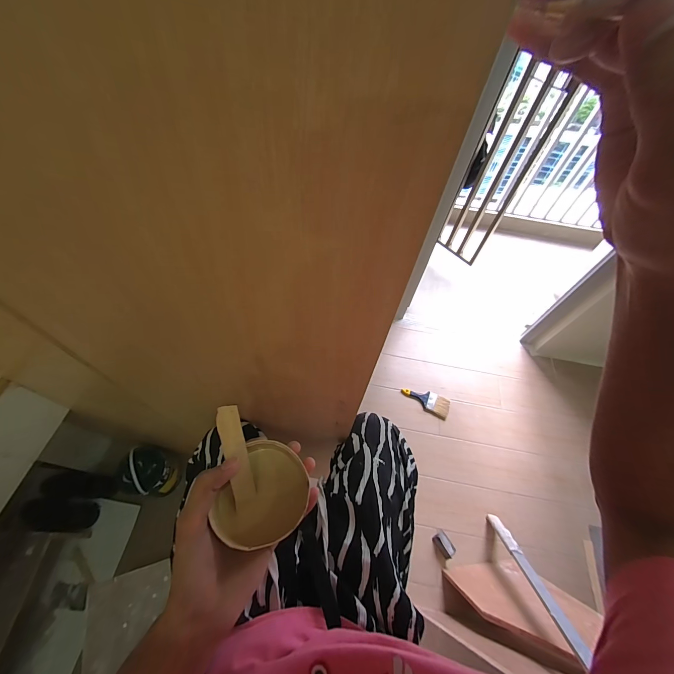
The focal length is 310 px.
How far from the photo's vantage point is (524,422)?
144.8 centimetres

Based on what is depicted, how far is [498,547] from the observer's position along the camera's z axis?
3.952 feet

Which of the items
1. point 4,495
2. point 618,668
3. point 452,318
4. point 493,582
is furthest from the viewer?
point 452,318

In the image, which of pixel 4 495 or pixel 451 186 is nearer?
pixel 4 495

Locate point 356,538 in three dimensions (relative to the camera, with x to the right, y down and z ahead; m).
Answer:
(0.033, 0.331, 0.504)

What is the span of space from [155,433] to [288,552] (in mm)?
869

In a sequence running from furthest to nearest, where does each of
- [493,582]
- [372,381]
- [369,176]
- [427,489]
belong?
1. [372,381]
2. [427,489]
3. [493,582]
4. [369,176]

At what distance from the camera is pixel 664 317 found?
6.62 inches

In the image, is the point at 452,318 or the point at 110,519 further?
the point at 452,318

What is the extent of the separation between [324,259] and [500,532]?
4.340 ft

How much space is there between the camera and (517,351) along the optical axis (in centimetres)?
164.2

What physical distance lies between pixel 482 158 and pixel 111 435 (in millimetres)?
2117

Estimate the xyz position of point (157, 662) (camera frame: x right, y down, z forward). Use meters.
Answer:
(-0.136, 0.247, 0.233)

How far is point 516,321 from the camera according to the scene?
1.82 metres

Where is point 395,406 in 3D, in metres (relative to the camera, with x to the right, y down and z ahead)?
(0.290, 0.345, 1.523)

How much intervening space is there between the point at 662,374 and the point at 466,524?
53.04 inches

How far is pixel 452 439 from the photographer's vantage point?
142.9 centimetres

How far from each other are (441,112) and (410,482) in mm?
604

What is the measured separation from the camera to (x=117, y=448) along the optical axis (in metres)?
1.25

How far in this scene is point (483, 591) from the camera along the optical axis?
100.4cm

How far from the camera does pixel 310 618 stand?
1.449 ft

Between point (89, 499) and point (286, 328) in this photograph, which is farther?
point (89, 499)

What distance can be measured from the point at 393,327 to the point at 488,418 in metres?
0.66
